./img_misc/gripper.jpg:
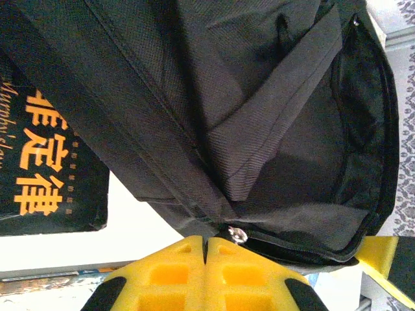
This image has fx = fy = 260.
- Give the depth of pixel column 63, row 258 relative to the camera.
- about 19.9cm
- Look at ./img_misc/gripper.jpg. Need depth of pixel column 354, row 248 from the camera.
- about 21.0cm
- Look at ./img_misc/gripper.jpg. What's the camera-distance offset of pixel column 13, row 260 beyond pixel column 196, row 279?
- about 11.4cm
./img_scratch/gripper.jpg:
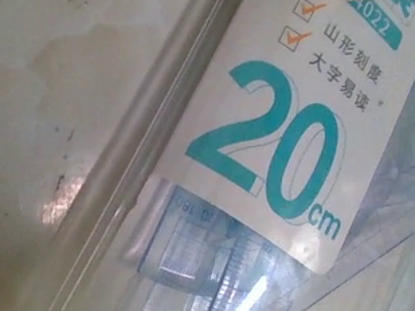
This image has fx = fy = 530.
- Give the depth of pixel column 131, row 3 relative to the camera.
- about 9.8cm
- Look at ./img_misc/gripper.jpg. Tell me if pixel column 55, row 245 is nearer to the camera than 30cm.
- yes
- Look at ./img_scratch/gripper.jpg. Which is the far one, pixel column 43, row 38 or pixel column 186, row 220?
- pixel column 186, row 220
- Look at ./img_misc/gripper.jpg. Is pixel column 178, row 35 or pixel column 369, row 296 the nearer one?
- pixel column 178, row 35
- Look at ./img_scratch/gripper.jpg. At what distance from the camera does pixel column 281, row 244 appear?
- about 11.2cm
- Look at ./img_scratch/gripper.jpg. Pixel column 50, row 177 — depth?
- about 9.2cm
